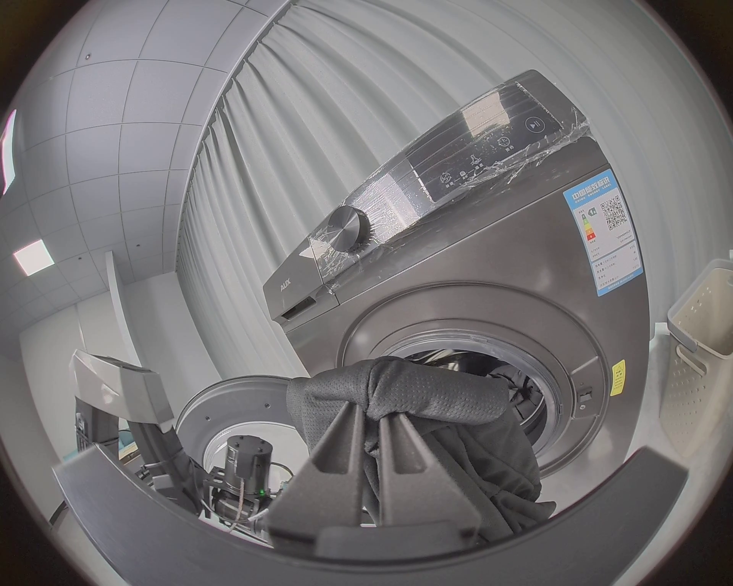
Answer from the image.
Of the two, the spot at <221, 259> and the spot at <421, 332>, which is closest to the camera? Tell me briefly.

Should be the spot at <421, 332>.

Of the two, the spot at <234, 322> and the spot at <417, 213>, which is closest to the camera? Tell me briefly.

Should be the spot at <417, 213>.

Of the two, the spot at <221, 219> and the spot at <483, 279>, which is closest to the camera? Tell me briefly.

Should be the spot at <483, 279>.

